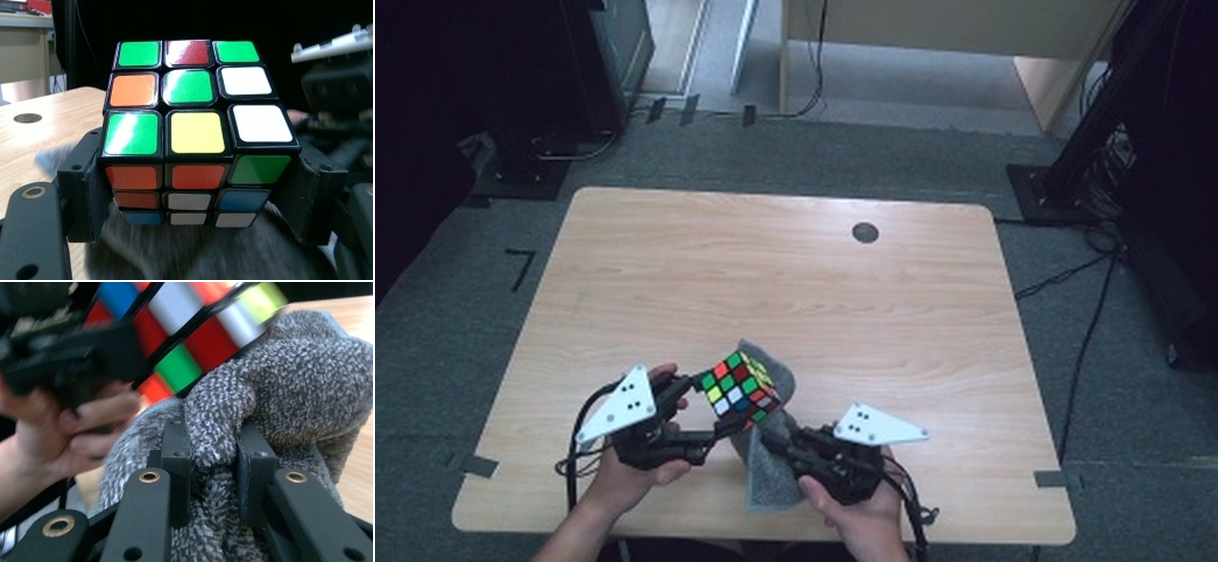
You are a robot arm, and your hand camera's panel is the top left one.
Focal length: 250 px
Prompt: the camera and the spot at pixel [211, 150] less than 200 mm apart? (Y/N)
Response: Y

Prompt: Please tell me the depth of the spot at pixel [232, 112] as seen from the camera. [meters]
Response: Approximately 0.085 m

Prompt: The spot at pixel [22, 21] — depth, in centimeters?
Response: Approximately 140.3 cm

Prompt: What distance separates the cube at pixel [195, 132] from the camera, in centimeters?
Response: Approximately 8.1 cm

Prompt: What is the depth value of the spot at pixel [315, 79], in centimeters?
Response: Approximately 19.3 cm

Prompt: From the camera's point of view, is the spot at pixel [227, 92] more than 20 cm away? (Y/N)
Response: N

